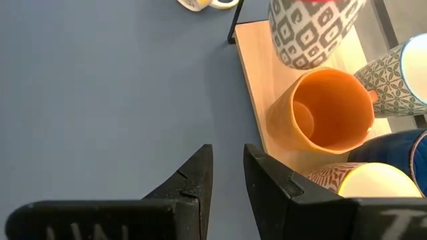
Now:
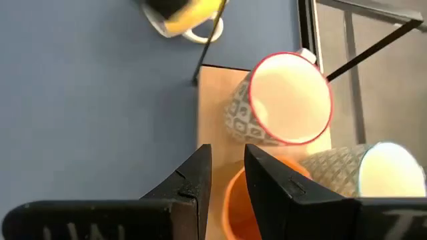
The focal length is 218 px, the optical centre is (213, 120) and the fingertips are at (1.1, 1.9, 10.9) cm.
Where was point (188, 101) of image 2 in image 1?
[229, 60]
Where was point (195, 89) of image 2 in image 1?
[233, 46]
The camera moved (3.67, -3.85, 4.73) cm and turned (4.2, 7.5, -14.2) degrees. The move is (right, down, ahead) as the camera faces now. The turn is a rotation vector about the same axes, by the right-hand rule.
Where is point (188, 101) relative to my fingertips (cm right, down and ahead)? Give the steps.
Match in image 1: (229, 60)
Lens distortion: small
Corrected for the turn = (229, 60) rotated by (-4.2, -7.5, 14.2) degrees = (213, 79)
Parallax in x = 213 - 188 = 25 px
Pixels from centre = 213 - 213 = 0 px
Depth = (focal length · move right - pixels from centre · move ahead) / parallax = (218 · 3.67 - 0 · 4.73) / 25 = (800.06 - 0) / 25 = 800.06 / 25 = 32.0 cm
Right of the camera = (x - centre x) · depth / focal length = (188 - 213) · 32.0 / 218 = -3.7 cm
Down from the camera = (y - centre y) · depth / focal length = (101 - 120) · 32.0 / 218 = -2.8 cm
From the fingertips = (right, down, depth) - fingertips = (-3.7, -2.8, 32.0) - (1.1, 1.9, 10.9) = (-4.8, -4.7, 21.1) cm
Between the fingers? no
